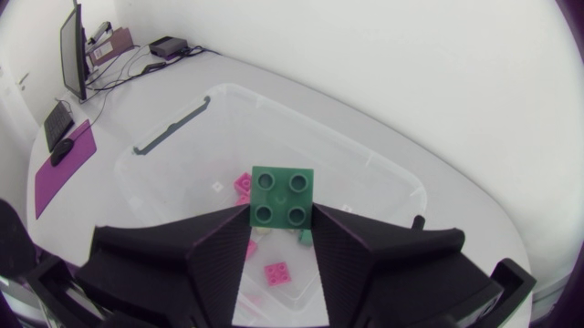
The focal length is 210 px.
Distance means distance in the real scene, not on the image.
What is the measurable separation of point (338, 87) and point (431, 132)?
26.9cm

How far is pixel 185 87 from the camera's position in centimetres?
57.5

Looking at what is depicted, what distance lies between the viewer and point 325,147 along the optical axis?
0.711ft

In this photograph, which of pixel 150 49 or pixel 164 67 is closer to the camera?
pixel 164 67

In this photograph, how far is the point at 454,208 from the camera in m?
0.326

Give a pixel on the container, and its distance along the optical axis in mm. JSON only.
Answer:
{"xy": [301, 123], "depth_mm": 220}

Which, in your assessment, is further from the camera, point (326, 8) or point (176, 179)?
point (326, 8)

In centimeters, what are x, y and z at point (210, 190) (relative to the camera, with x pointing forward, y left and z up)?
(35.5, 13.3, -6.8)

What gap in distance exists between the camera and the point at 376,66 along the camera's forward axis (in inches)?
16.21

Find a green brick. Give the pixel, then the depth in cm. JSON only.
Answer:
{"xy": [284, 195], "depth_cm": 10.0}

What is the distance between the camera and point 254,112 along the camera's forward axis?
25.4cm

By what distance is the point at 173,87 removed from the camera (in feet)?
1.921

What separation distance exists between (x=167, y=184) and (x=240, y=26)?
0.563m

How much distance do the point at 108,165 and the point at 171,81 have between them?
0.364m

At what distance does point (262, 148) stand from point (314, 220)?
0.656ft

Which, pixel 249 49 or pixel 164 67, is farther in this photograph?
pixel 164 67

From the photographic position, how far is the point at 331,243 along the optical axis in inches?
2.65

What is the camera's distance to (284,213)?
0.324 feet

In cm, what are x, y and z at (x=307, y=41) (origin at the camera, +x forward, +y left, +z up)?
(48.2, -6.3, 29.2)
